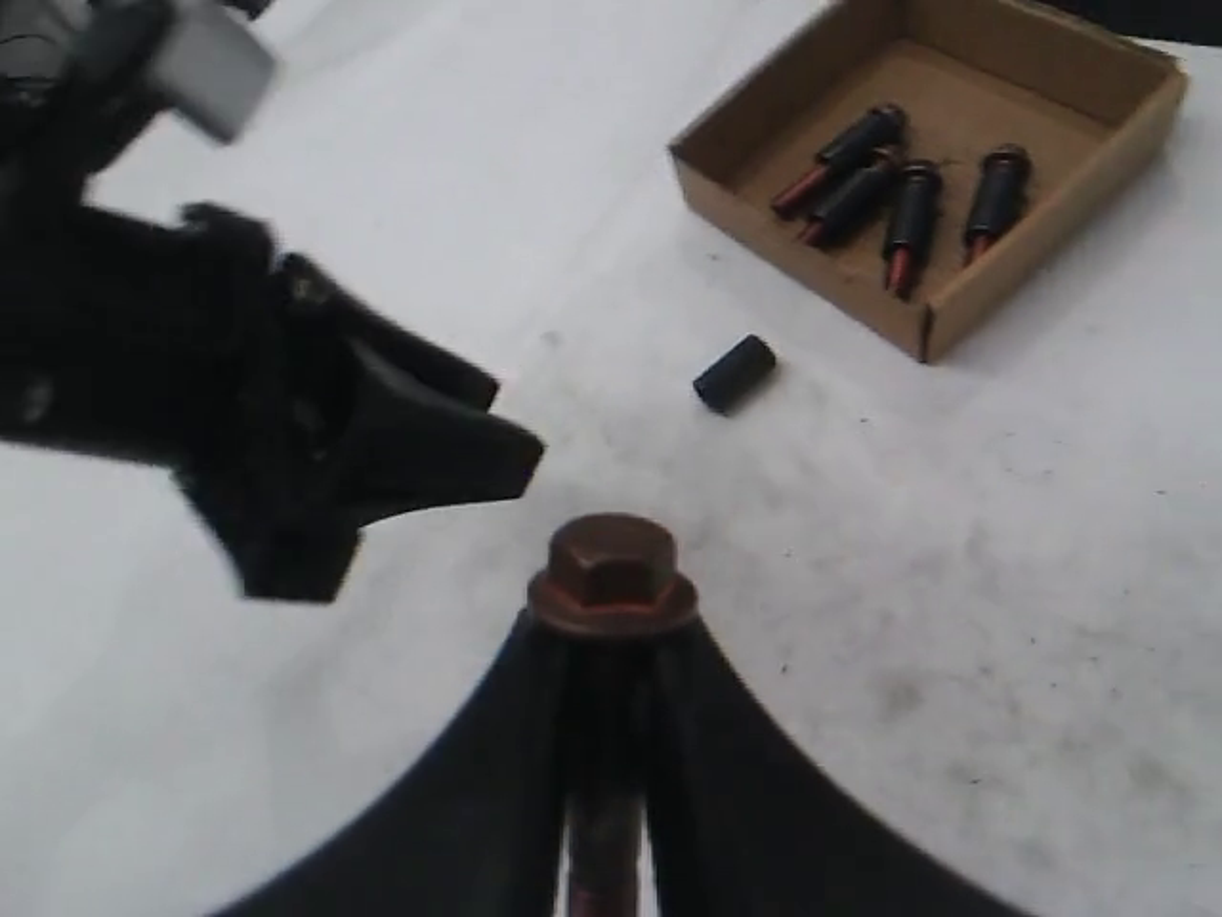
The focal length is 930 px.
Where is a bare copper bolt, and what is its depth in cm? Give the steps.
Position in the image: (613, 581)
Endpoints: (537, 575), (682, 575)
Apparent size = 682 − 537 = 145 px
Actual size ≈ 1.9 cm
Depth = focal length × actual size / apparent size = 930 × 1.9 / 145 = 12.2 cm
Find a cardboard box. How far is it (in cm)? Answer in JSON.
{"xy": [986, 75], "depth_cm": 45.7}
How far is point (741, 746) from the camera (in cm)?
8.3
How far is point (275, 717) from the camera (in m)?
0.382
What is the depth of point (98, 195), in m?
0.602
